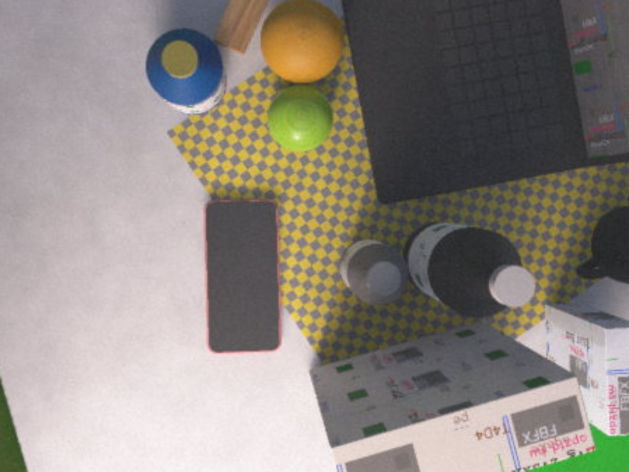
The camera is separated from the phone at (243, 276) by 38.7 in.
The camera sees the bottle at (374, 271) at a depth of 33.7 in.
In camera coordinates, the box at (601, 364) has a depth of 33.3 in.
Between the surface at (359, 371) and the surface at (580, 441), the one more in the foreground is the surface at (580, 441).
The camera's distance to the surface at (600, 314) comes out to 36.1 in.
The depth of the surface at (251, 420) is 39.3 in.
